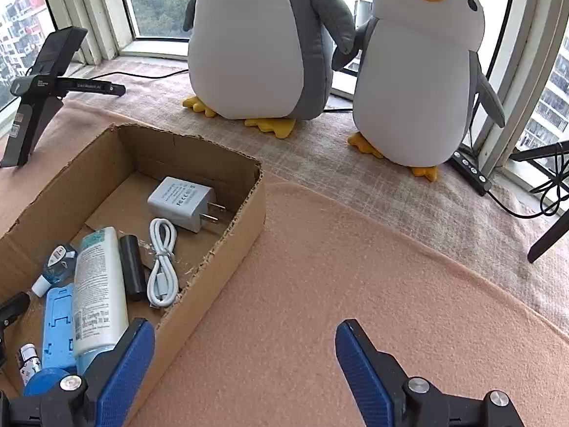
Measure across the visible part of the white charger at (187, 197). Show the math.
True size ≈ 3.7 cm
Edge pixels: (177, 225), (194, 183)
Apparent size = √((194 − 177)² + (225 − 183)²) = 45 px
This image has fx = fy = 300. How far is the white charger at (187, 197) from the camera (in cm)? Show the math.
Distance from the camera = focal length × true size ÷ apparent size = 300 × 3.7 ÷ 45 = 24.7 cm
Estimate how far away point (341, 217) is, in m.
0.253
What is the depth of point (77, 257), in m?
0.237
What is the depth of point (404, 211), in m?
0.254
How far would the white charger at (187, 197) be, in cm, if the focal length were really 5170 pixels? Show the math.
Distance from the camera = focal length × true size ÷ apparent size = 5170 × 3.7 ÷ 45 = 425.1 cm
